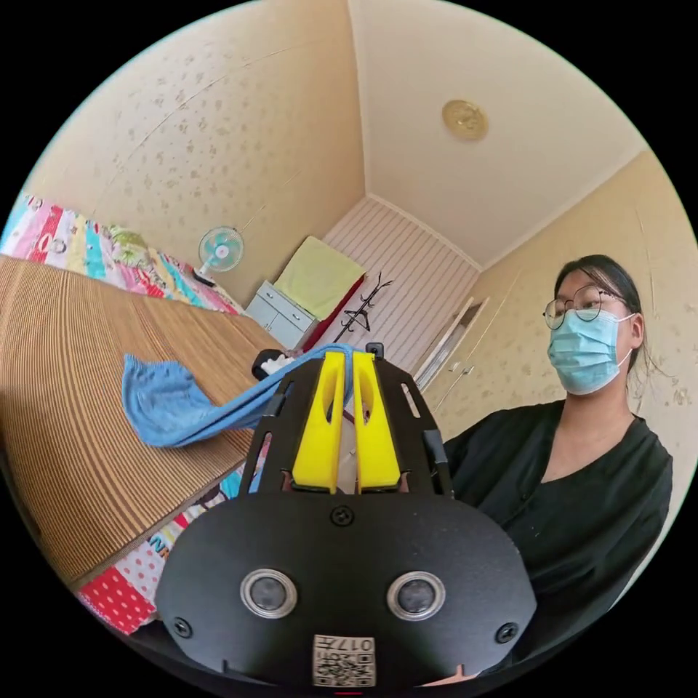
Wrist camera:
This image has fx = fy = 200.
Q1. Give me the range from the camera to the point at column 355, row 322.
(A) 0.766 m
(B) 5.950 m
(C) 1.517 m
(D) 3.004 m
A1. D

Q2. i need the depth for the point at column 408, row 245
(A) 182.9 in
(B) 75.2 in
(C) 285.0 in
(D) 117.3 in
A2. D

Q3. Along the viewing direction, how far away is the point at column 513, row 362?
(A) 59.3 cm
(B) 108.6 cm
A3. B

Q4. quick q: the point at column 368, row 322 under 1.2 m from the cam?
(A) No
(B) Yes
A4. A

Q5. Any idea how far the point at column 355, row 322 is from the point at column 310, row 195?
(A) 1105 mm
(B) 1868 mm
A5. B

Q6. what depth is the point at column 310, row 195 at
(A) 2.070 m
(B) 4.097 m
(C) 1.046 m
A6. A

